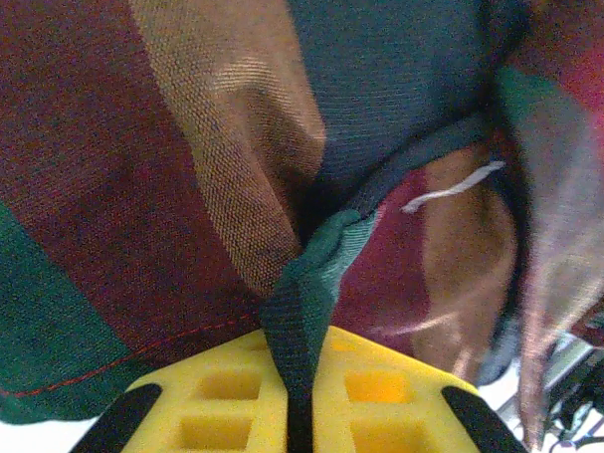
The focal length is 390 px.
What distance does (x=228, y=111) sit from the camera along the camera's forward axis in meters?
0.076

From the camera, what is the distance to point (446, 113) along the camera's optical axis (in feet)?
0.384

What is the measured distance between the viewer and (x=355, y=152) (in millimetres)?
99

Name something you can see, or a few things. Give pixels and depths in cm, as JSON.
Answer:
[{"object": "shirt", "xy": [303, 306], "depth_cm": 6.9}]

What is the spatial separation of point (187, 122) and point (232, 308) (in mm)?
44

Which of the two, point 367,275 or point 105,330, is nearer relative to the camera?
point 105,330

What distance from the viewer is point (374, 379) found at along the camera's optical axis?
0.235ft

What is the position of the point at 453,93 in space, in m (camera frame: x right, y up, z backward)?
(0.046, 0.040, -0.118)

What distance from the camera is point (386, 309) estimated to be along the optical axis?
118mm

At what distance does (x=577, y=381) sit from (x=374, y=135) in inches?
16.21

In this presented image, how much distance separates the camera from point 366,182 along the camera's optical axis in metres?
0.103

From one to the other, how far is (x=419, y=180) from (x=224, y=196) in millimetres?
59

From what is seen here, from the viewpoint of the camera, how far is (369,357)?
7.4cm

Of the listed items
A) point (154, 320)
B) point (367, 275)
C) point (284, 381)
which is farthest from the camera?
point (367, 275)

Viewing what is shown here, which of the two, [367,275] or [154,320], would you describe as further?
[367,275]

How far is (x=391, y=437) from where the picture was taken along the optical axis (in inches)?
2.37

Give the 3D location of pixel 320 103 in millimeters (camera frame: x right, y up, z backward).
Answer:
(4, 29, -92)
